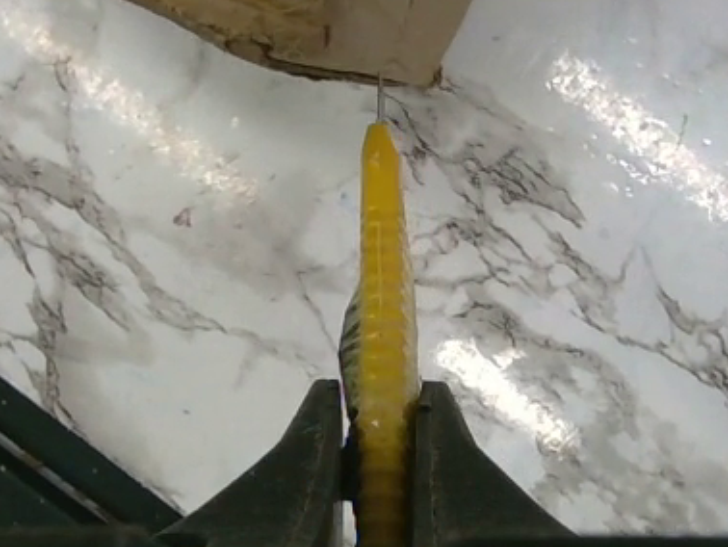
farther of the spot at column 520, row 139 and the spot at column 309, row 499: spot at column 520, row 139
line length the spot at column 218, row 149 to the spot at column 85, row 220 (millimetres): 63
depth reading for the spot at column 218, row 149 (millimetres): 295
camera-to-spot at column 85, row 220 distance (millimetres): 309
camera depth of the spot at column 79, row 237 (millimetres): 311
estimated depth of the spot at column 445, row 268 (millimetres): 293
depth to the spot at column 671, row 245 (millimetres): 278
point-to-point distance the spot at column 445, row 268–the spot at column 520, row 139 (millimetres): 56
